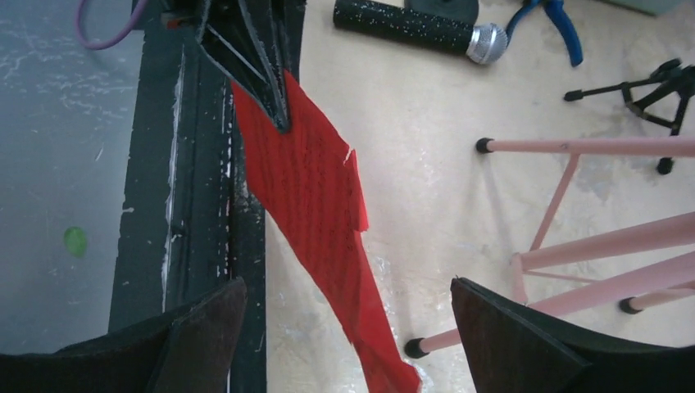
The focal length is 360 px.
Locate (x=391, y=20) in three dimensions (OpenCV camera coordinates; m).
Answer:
(0.049, -0.236, 0.462)

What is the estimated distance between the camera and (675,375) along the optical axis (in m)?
0.048

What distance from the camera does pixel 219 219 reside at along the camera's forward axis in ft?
1.289

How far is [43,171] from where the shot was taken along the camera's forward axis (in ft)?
1.247

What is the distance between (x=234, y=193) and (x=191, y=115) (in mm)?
111

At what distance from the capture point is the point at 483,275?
41.4cm

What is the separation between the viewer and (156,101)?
0.418m

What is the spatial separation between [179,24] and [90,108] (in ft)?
0.887

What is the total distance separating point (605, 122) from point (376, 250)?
382mm

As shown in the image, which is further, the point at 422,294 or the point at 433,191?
the point at 433,191

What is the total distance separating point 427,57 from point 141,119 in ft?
1.225

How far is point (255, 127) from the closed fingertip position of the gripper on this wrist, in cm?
18.9

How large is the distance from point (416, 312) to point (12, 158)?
18.50 inches

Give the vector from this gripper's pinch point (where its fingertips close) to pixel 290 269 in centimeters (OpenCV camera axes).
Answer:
(-6.7, 4.0, 24.4)

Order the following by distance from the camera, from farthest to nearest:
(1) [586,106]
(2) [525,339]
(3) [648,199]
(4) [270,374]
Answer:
(1) [586,106] > (3) [648,199] > (4) [270,374] > (2) [525,339]

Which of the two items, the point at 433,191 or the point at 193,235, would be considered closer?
the point at 193,235

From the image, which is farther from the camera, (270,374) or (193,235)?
(193,235)

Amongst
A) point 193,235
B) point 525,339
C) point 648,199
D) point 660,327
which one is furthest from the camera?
point 648,199

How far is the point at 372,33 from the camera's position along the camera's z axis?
47.9 centimetres

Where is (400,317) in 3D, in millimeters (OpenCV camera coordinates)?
(51, 128, 389)

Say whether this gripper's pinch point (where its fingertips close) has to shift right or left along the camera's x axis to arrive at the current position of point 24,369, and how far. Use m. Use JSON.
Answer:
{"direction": "left", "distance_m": 0.041}

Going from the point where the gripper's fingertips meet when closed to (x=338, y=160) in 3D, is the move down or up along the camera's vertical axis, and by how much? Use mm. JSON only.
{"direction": "up", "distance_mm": 60}

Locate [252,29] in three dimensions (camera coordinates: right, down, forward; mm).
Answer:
(-57, -96, 197)

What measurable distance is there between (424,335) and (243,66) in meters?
0.318

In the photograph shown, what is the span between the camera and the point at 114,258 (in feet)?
1.195

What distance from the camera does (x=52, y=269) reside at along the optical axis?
35.4 cm

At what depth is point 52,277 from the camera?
352 mm
